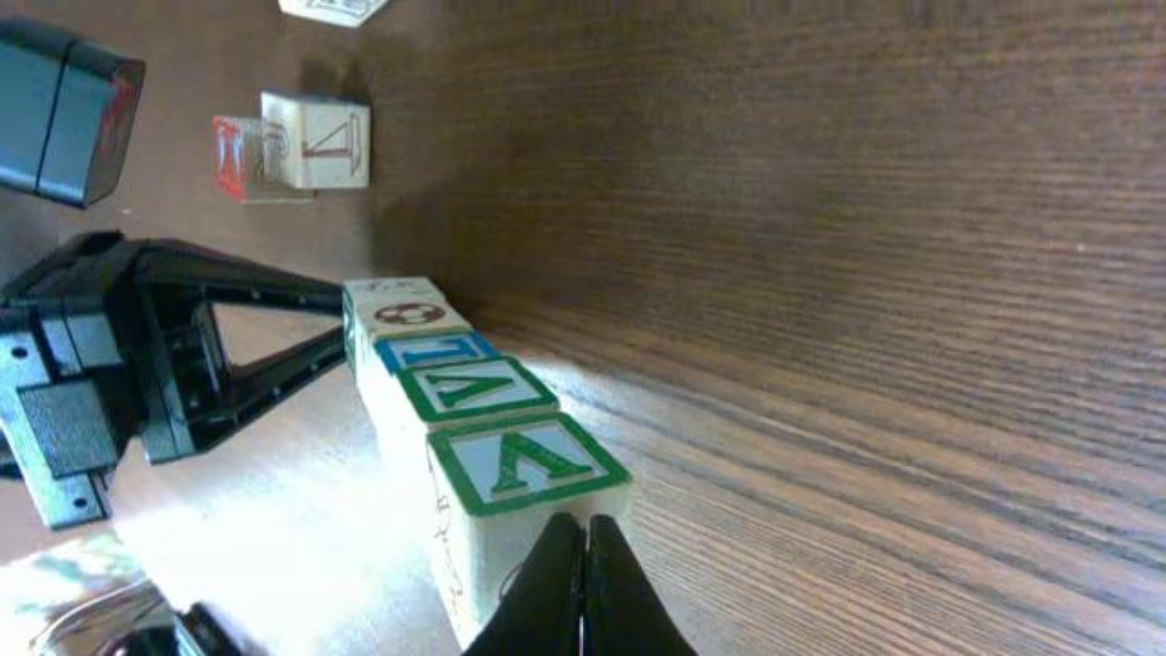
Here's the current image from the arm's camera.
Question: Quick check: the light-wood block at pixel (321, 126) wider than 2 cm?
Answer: Yes

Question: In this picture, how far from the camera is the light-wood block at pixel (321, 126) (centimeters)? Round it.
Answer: 21 cm

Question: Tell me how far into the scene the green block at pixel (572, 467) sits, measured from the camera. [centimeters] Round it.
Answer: 11 cm

